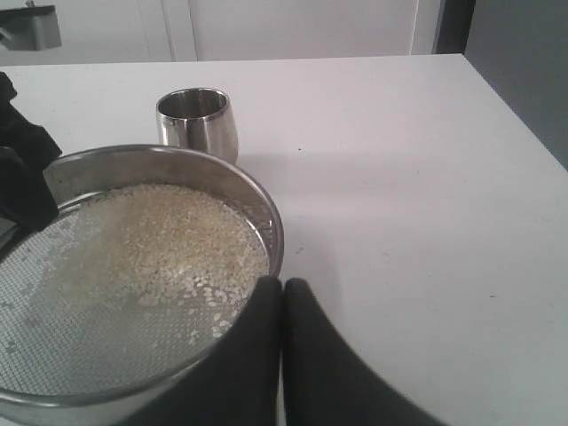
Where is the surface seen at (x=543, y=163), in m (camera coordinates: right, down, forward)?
(0.262, -0.031, 0.444)

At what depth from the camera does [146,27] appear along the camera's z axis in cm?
108.5

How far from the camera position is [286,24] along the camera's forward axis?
107.2 centimetres

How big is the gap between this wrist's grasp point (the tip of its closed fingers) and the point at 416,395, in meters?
0.181

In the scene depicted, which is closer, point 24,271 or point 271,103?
point 24,271

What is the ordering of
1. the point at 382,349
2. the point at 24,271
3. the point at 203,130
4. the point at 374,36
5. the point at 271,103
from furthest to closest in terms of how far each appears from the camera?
the point at 374,36
the point at 271,103
the point at 203,130
the point at 382,349
the point at 24,271

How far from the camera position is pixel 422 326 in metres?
0.296

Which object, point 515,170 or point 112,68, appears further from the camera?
point 112,68

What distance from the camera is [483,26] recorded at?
906mm

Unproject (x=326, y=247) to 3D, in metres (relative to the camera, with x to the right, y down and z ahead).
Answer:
(0.035, 0.044, 0.360)

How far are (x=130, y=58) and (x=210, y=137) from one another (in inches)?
33.63

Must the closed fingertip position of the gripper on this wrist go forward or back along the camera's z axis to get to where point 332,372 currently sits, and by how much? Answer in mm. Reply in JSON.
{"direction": "back", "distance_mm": 46}

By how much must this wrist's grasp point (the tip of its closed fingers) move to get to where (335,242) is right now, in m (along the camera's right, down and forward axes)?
(0.044, 0.008, 0.243)

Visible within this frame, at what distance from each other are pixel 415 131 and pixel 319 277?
252 mm

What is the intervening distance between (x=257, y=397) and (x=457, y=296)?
28.3 centimetres

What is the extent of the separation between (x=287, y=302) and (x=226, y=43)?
1088 millimetres

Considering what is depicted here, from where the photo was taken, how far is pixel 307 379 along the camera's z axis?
0.239 ft

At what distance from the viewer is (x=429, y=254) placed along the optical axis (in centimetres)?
34.9

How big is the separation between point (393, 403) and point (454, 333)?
253mm

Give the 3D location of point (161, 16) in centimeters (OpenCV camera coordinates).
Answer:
(-29.3, -43.0, 106.6)

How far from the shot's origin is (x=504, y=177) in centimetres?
42.8

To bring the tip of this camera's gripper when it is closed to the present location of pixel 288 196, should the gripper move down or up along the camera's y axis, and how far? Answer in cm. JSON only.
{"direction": "up", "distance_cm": 3.0}

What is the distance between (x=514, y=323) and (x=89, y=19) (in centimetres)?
113.3

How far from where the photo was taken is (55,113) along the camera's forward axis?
22.86 inches

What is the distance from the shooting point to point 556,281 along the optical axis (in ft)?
1.059

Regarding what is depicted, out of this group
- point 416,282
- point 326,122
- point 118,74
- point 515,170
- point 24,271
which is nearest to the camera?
point 24,271

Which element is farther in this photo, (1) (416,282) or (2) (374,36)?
(2) (374,36)
